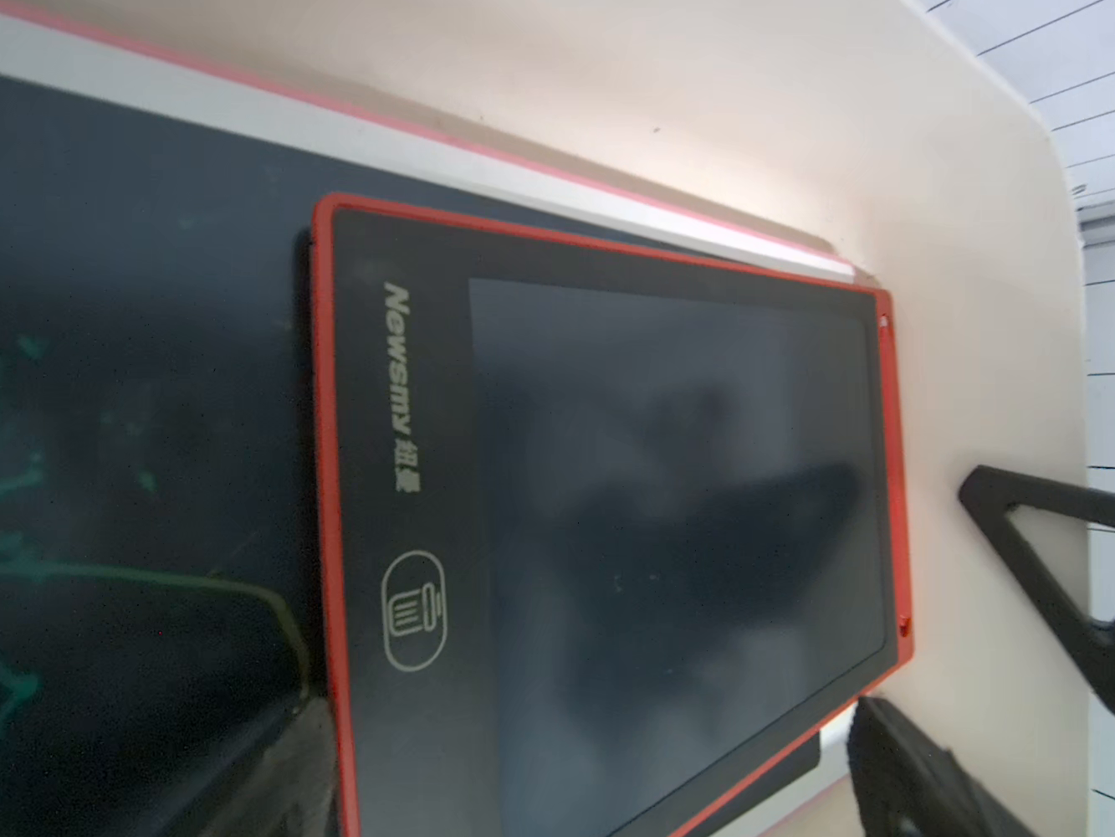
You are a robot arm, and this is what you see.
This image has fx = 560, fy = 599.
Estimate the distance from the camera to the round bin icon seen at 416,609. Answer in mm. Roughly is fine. 109 millimeters
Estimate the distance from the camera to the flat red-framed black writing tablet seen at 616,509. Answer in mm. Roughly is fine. 140 millimeters
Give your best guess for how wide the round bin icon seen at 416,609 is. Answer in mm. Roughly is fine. 12 millimeters
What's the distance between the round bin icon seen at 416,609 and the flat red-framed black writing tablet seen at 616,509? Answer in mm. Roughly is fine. 53 millimeters
